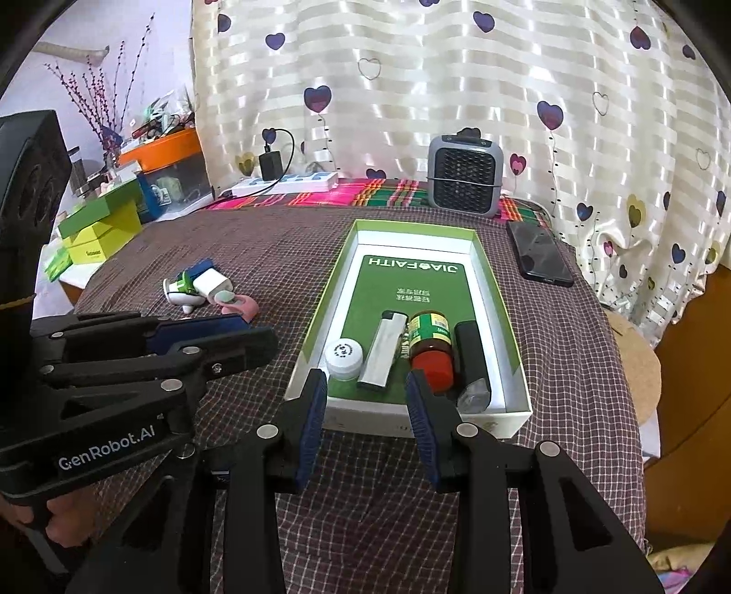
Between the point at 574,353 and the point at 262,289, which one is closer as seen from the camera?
the point at 574,353

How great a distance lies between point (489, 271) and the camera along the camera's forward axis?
0.248 meters

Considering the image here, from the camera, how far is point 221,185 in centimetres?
65.1

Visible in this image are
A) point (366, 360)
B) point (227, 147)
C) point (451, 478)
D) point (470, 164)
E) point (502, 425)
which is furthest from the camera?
point (227, 147)

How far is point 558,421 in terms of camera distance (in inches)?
6.16

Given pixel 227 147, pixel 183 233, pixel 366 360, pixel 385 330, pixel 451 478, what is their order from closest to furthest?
pixel 451 478
pixel 366 360
pixel 385 330
pixel 183 233
pixel 227 147

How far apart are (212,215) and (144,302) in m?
0.281

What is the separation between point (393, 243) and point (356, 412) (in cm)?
23.4

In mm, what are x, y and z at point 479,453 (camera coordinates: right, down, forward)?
(32, 41, 65)

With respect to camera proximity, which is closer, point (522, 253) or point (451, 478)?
point (451, 478)

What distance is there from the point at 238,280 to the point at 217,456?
0.913ft

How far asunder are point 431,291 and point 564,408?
16.9 centimetres

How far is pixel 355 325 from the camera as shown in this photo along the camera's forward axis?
24.3 cm

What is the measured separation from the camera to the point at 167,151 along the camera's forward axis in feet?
1.602

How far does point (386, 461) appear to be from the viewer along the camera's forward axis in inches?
6.07

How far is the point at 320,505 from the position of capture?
13.3 cm

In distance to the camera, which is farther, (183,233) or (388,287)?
(183,233)

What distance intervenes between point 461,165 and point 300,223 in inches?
10.47

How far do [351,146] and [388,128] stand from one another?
0.312ft

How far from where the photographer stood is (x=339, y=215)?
43.8cm

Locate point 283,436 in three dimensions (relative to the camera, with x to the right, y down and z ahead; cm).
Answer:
(-2.4, 3.9, 7.5)

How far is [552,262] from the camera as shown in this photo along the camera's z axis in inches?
11.86

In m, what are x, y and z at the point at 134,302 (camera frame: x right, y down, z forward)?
(-0.321, -0.005, 0.296)
